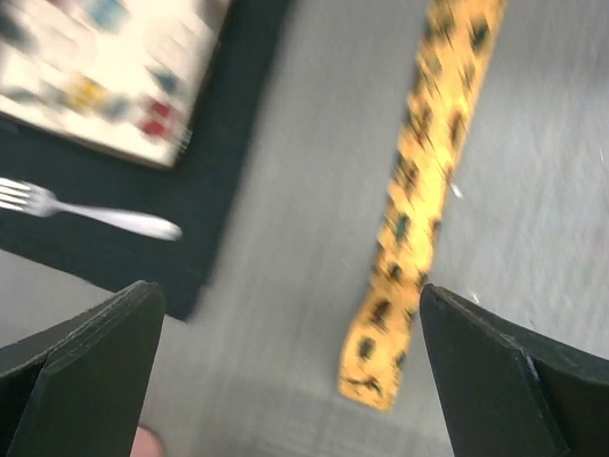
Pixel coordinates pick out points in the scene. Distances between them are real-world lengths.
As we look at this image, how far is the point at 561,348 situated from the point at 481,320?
0.019 meters

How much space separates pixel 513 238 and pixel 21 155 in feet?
1.407

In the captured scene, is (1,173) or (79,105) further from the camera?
(1,173)

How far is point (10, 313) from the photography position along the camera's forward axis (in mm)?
409

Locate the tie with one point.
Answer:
(425, 156)

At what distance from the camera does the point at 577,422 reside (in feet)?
0.219

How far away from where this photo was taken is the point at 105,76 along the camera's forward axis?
387 mm

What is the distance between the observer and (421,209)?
31.9 cm

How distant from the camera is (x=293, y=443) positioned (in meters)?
0.336

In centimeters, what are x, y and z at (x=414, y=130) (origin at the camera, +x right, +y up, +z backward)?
(8.1, 7.2, -33.1)

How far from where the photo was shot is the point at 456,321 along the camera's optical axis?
0.116 metres

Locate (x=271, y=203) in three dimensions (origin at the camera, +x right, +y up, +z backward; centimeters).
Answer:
(-2.6, 2.0, -35.8)

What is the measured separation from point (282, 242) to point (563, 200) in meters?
0.204

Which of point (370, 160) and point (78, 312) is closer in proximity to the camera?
point (370, 160)

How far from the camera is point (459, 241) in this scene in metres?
0.322

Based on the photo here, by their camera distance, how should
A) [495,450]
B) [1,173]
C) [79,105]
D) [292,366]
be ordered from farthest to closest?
[1,173] > [79,105] > [292,366] > [495,450]

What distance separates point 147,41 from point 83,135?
0.097 metres

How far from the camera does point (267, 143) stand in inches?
14.34
